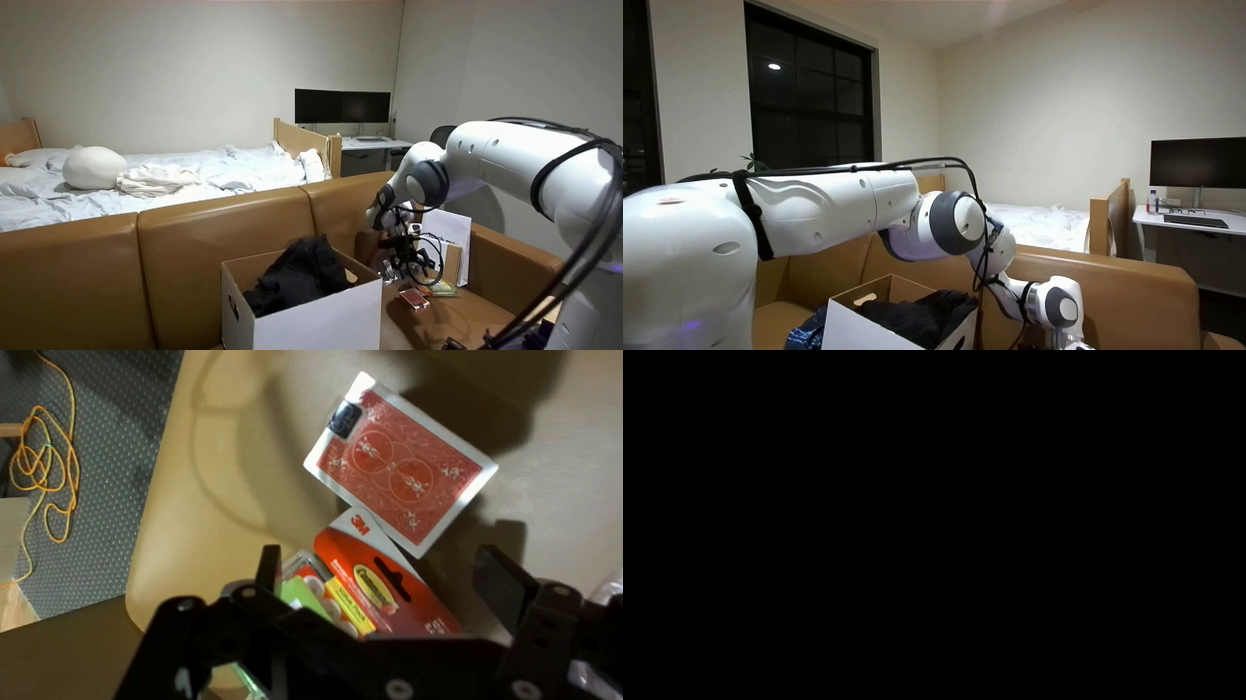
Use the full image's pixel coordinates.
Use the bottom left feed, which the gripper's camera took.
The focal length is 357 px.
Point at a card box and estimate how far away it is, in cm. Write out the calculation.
Pixel: (399, 464)
Opposite edges: (364, 507), (430, 418)
Apparent size = sqrt((430 - 364)**2 + (507 - 418)**2) = 111 px
Physical size ~ 6.2 cm
Depth = focal length * physical size / apparent size = 357 * 6.2 / 111 = 19.9 cm
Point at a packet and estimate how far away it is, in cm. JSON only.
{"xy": [385, 583], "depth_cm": 21.9}
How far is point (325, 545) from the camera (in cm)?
23.1
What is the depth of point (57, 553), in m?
1.376
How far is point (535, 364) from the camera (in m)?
0.195
